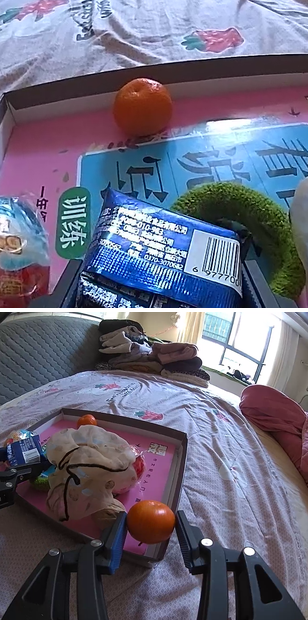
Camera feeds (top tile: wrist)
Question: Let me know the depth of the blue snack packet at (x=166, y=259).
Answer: 10.5 cm

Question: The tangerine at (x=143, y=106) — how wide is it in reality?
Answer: 4.1 cm

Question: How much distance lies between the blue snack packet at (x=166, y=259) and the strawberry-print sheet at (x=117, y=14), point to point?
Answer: 38.3 cm

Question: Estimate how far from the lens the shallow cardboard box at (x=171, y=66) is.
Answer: 25.1 cm

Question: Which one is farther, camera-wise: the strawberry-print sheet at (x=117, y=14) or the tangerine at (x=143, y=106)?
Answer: The strawberry-print sheet

